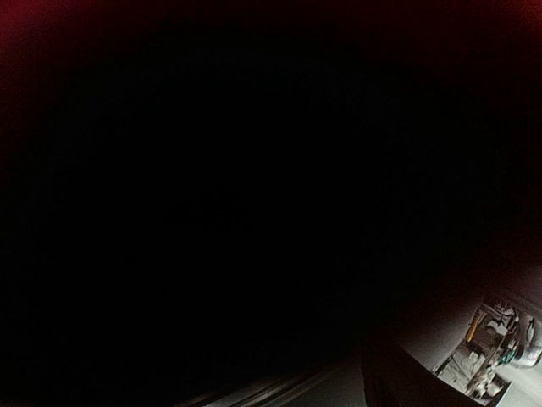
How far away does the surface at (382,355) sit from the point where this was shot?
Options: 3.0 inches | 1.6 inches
3.0 inches
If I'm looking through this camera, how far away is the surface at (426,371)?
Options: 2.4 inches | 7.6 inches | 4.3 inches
2.4 inches
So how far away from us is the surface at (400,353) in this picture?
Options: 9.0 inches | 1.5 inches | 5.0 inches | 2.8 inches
2.8 inches
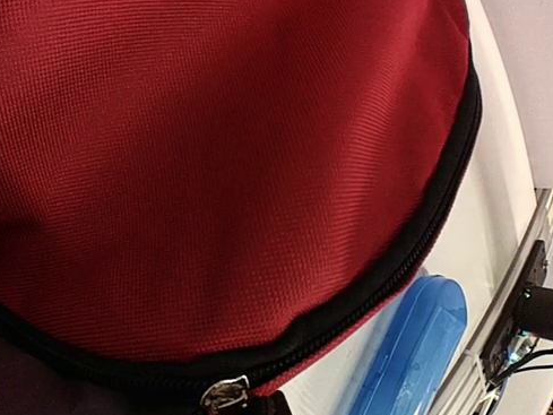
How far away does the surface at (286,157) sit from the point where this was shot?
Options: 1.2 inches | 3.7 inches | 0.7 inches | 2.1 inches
3.7 inches
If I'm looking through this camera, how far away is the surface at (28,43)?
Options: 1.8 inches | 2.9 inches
2.9 inches
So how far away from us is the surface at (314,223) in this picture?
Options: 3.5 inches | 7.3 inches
3.5 inches
